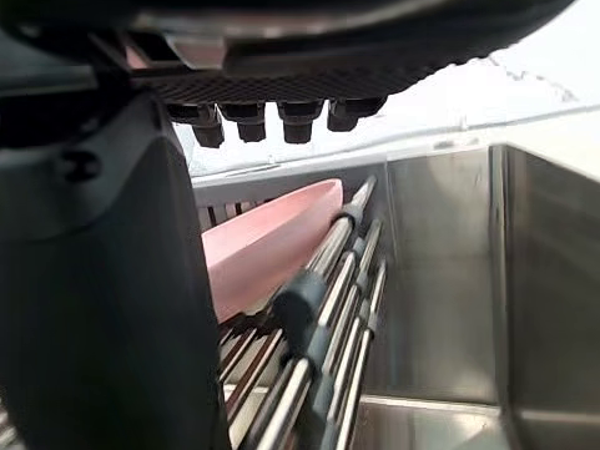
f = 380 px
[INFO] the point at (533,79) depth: 34.5 cm
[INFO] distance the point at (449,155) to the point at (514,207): 4.9 cm
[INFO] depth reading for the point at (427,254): 26.0 cm
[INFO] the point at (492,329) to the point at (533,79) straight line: 23.2 cm
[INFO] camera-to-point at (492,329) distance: 26.0 cm
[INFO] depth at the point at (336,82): 6.5 cm
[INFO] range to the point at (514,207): 22.2 cm
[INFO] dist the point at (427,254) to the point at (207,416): 22.2 cm
